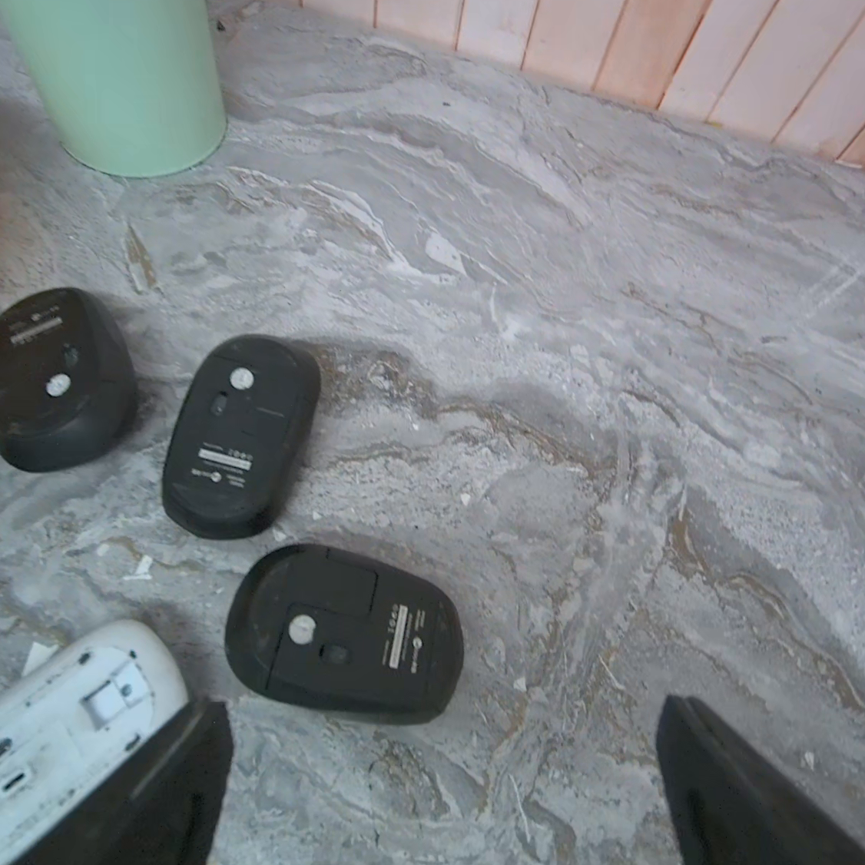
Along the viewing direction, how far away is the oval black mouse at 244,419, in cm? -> approx. 24 cm
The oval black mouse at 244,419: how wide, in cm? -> approx. 6 cm
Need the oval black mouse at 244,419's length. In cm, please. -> approx. 9 cm
